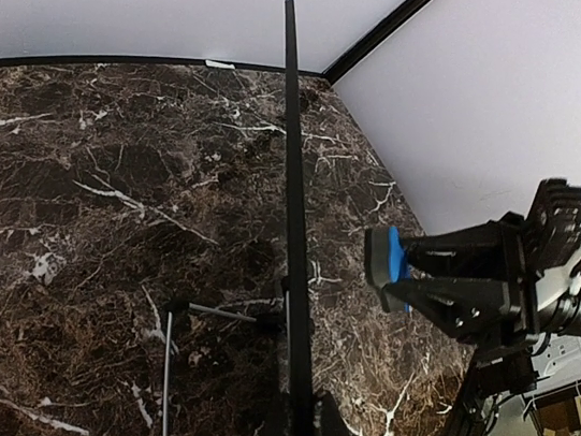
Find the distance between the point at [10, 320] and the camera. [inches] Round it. 9 inches
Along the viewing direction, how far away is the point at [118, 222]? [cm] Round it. 33 centimeters
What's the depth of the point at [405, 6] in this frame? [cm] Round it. 73 centimeters
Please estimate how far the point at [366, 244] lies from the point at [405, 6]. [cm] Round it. 74 centimeters
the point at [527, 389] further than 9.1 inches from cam yes
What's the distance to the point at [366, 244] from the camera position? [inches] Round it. 9 inches
